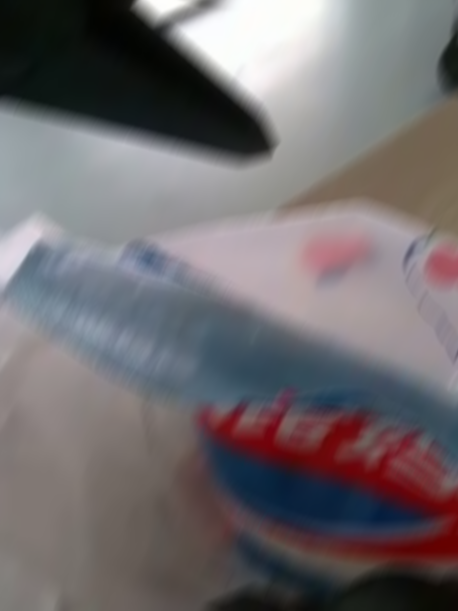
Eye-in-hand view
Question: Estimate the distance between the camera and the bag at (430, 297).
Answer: approximately 16.7cm

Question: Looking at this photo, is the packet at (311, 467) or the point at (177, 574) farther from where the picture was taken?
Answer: the point at (177, 574)

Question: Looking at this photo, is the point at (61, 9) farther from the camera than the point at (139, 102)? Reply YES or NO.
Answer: NO

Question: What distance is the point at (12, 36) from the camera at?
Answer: approximately 7.3cm

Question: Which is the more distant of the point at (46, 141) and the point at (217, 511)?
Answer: the point at (46, 141)

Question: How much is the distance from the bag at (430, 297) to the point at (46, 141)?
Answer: approximately 158.5cm

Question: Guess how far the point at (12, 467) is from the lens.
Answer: approximately 17.2cm

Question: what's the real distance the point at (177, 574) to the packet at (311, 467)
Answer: approximately 8.5cm

